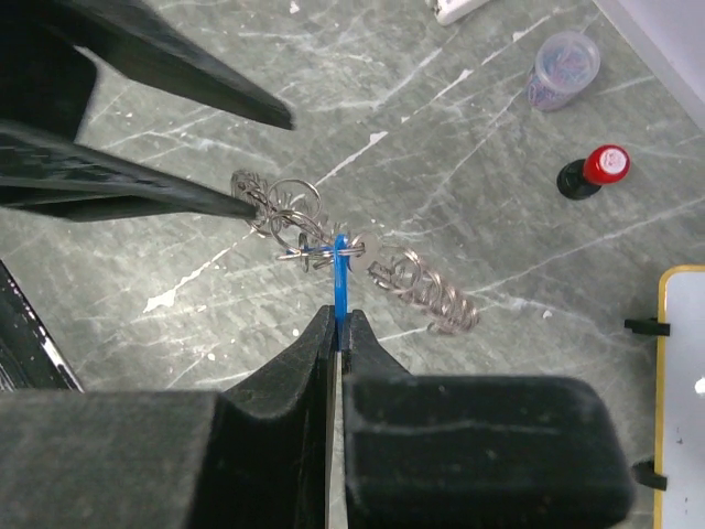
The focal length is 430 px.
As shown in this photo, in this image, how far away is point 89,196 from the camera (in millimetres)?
136

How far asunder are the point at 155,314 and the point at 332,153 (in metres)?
0.261

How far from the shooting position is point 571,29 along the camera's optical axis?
476 millimetres

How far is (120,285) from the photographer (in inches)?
18.69

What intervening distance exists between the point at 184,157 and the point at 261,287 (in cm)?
17.0

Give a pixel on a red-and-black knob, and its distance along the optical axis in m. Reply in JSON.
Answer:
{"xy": [595, 171], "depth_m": 0.398}

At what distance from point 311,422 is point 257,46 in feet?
1.698

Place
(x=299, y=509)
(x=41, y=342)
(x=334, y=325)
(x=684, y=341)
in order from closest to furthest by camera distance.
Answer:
(x=299, y=509) < (x=334, y=325) < (x=684, y=341) < (x=41, y=342)

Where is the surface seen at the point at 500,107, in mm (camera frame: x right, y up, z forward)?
(154, 169, 473)

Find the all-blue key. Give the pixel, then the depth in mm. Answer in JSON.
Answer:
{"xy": [342, 281], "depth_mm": 126}

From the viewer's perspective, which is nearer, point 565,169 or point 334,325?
point 334,325

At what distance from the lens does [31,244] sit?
0.482 meters

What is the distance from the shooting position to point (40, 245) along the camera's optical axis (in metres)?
0.481

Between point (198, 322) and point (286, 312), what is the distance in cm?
9.7

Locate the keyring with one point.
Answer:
(362,265)

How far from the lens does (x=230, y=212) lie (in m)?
0.143

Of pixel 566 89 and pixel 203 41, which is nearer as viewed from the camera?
pixel 566 89

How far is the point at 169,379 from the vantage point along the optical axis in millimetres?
466

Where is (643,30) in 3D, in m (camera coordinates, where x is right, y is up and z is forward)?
(0.317, 0.258, 0.479)

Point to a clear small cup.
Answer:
(565, 61)

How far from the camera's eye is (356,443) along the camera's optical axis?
0.101ft
